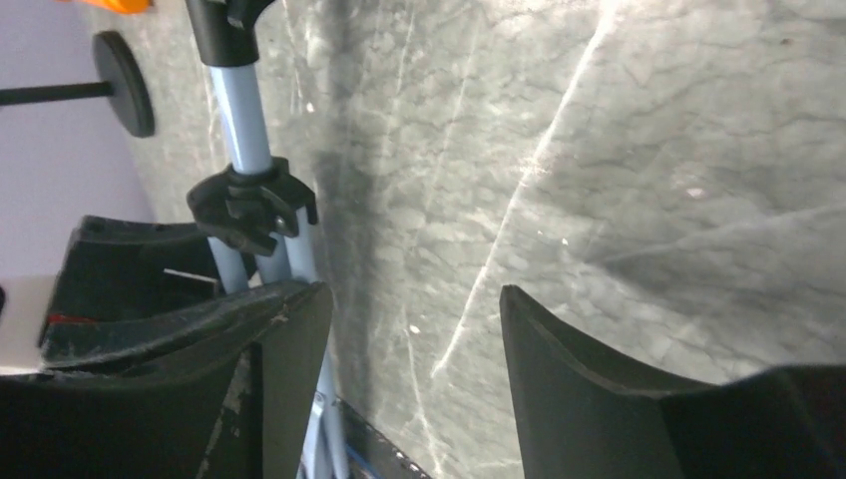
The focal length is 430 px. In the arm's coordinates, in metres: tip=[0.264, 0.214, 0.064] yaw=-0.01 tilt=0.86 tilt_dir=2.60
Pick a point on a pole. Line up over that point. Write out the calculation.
Pole: at (244, 120)
Spot straight below the gripper: (506, 240)
Offset right in the image ≈ -0.109 m
Offset up in the image ≈ 0.043 m
Image right, in the arm's axes = (cos(yaw), sin(yaw)) = (cos(-0.01), sin(-0.01)) = (1.000, -0.010)
Image up, in the arm's axes = (-sin(yaw), cos(yaw)) = (0.010, 1.000)
Move = offset right × image right + offset up × image up = -0.109 × (1.000, -0.010) + 0.043 × (0.010, 1.000) = (-0.109, 0.044) m
Goal = tip + move = (0.264, 0.214) + (-0.109, 0.044) = (0.155, 0.258) m
Distance to move = √((-0.109)² + 0.044²) = 0.118 m
Lined up before moving (within 0.02 m)? 0.118 ≥ 0.02, so no
